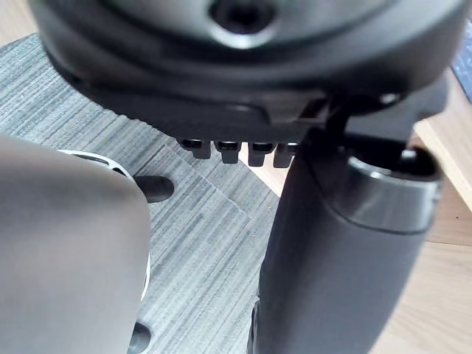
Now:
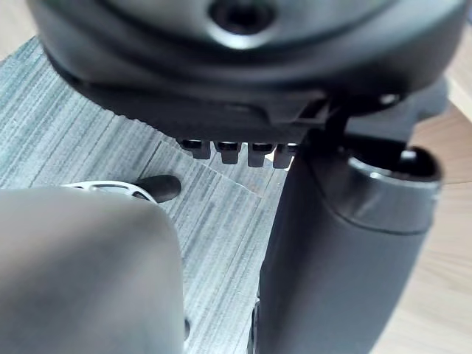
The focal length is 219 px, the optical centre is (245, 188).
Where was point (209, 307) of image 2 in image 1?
[175, 320]
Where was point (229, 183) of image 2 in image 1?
[222, 198]
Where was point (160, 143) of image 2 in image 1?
[163, 146]
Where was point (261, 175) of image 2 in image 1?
[254, 197]
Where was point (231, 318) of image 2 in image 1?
[195, 336]
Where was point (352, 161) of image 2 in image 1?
on the gripper
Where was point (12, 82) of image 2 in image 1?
[30, 57]
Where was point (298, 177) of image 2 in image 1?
on the gripper
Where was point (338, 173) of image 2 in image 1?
on the gripper
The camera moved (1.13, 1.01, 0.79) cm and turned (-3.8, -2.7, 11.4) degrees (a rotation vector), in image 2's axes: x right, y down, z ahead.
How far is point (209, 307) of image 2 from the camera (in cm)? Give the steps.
Match in image 1: (175, 320)
Lens distortion: small
Corrected for the turn = (175, 320) rotated by (3.8, 2.7, -11.4) degrees = (213, 309)
Disparity in x = 213 - 209 = 4 px, too small to triangulate
Depth: about 59.1 cm
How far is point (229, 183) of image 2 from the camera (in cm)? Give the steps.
Match in image 1: (222, 198)
Lens distortion: small
Corrected for the turn = (222, 198) rotated by (3.8, 2.7, -11.4) degrees = (233, 187)
Disparity in x = 233 - 229 = 4 px, too small to triangulate
Depth: about 61.8 cm
